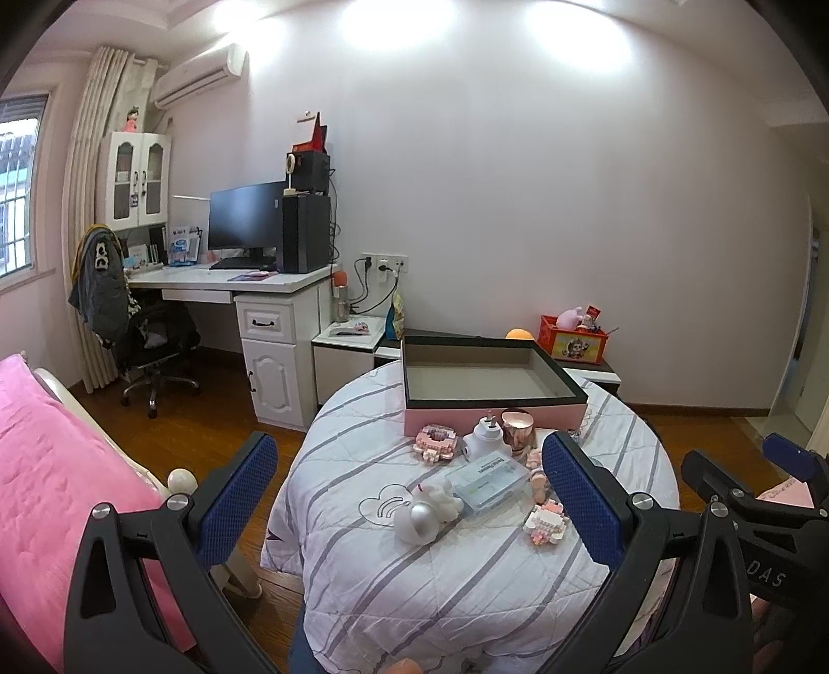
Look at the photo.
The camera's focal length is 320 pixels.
Query: Farther one, the pink brick model near (436, 443) or the pink storage box near (456, 380)?
Result: The pink storage box is farther.
Query: I'm about to grab the pink brick model near (436, 443). How wide is it?
Result: Looks like 5.2 cm.
Query: Measure the straight-line distance from the pink brick model near (436, 443) to the pink storage box near (456, 380).
Result: Best guess: 21.2 cm.
